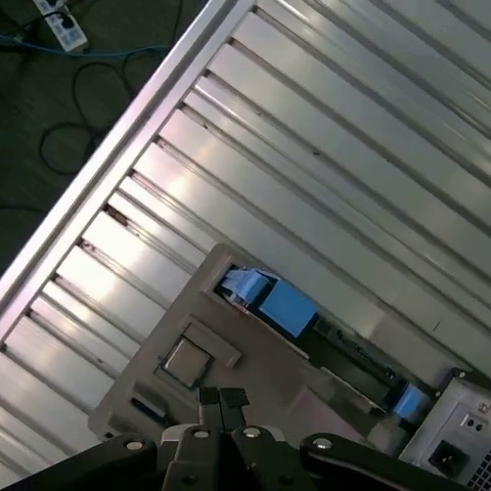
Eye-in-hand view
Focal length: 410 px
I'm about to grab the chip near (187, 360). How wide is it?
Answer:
3.3 cm
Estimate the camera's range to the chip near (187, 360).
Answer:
35.8 cm
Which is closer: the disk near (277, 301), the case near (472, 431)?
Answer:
The disk
